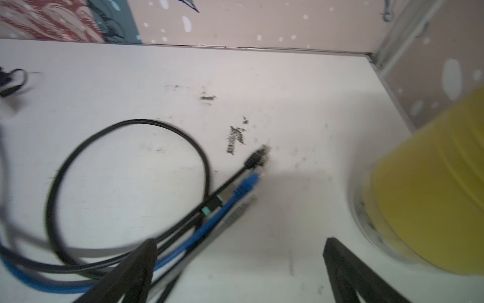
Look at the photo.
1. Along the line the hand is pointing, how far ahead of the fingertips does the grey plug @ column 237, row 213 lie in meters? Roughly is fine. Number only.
0.08
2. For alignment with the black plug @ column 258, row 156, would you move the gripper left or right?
right
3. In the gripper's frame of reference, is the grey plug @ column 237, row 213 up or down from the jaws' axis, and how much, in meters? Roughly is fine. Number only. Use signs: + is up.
-0.06
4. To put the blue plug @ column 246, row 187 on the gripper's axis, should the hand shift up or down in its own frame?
down
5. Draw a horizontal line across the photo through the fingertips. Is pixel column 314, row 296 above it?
no
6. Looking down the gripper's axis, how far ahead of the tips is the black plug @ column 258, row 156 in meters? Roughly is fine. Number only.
0.14
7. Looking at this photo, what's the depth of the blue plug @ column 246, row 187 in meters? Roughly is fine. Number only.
0.19
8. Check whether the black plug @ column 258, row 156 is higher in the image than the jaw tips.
yes
